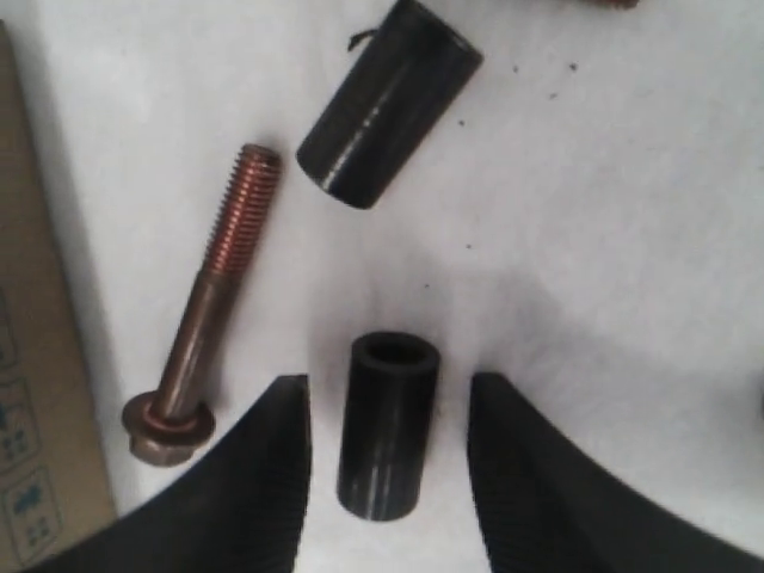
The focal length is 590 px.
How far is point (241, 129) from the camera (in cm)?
12.3
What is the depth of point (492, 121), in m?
0.11
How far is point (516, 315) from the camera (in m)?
0.12
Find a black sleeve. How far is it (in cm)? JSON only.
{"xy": [389, 425], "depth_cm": 11.0}
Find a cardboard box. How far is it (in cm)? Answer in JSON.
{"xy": [35, 358], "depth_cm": 13.3}
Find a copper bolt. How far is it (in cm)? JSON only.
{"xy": [210, 316], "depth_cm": 12.2}
